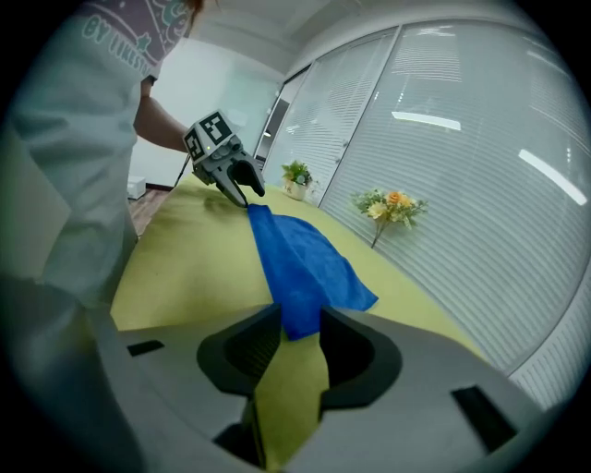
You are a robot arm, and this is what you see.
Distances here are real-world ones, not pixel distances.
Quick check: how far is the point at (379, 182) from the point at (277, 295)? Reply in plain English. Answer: roughly 0.578 m
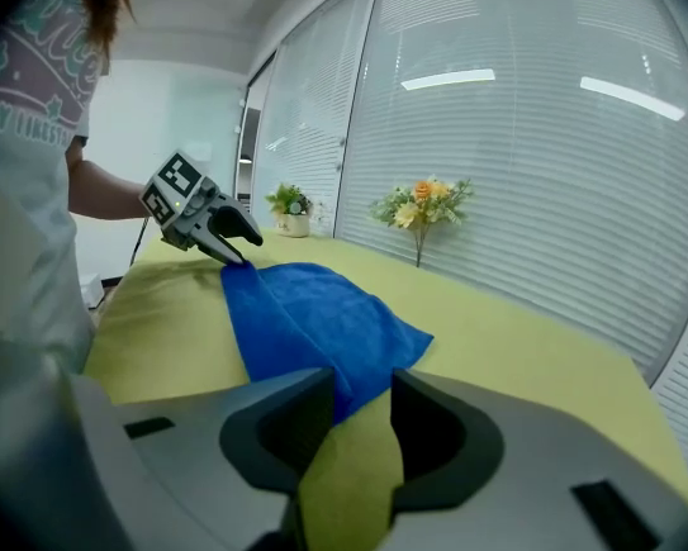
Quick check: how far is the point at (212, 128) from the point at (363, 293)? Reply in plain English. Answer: roughly 2.591 m
